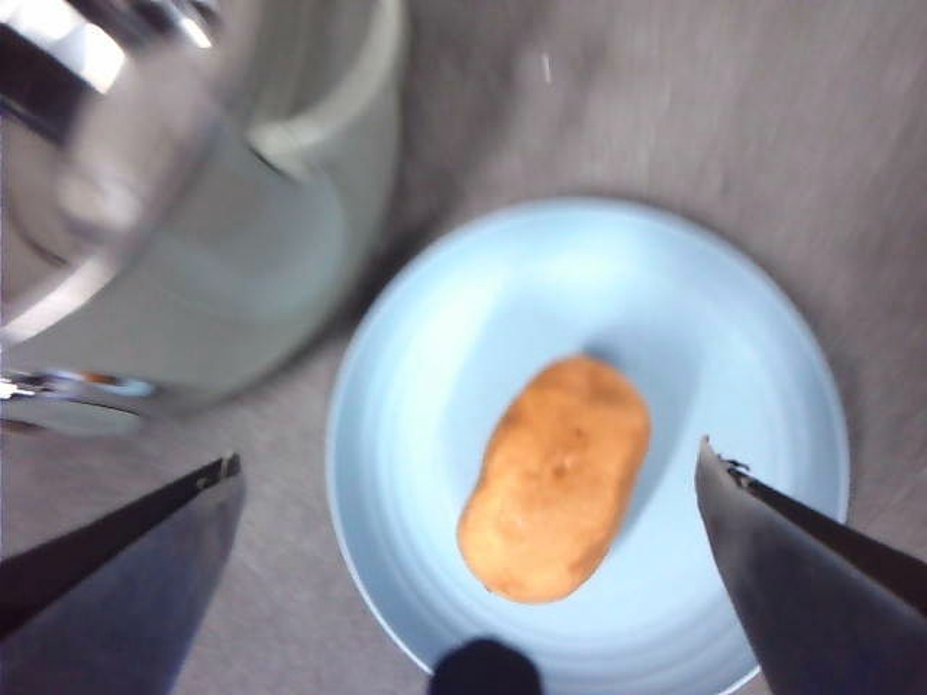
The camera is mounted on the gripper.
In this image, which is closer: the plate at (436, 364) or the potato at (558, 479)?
The potato is in front.
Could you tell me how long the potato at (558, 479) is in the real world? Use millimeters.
94 mm end to end.
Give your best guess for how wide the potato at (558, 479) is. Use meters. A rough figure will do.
My estimate is 0.05 m.
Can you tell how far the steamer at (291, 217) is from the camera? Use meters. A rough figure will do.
It's roughly 0.23 m from the lens.
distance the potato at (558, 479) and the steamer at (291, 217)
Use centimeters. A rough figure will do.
Looks like 13 cm.
